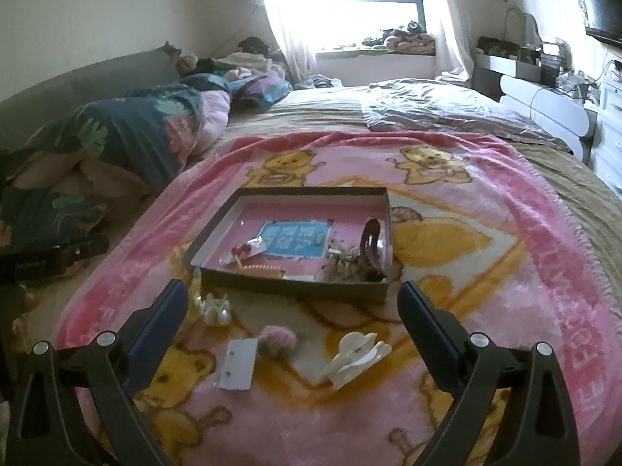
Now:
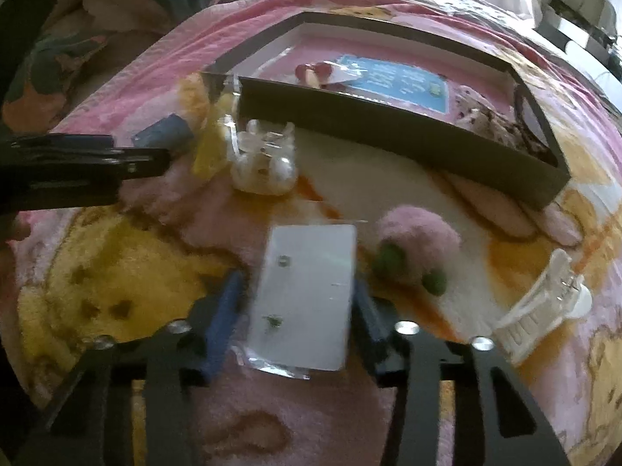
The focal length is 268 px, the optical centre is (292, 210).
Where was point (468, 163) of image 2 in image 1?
[318, 294]
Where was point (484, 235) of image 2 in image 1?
[325, 330]
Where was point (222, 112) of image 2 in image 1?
[194, 291]
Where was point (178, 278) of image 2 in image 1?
[187, 363]
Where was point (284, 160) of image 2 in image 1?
[224, 311]
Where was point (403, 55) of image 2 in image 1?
[306, 209]
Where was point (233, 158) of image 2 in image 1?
[202, 313]
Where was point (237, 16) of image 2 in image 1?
[198, 182]
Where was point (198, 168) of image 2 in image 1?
[188, 317]
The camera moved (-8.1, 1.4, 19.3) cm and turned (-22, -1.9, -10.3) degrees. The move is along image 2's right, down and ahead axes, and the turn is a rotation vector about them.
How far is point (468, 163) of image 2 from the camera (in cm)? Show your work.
In image 1: (318, 294)
Lens distortion: too large to triangulate
Estimated depth ≈ 14.8 cm
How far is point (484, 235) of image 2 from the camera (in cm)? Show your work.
In image 1: (325, 330)
Lens distortion: too large to triangulate
Estimated depth ≈ 12.9 cm
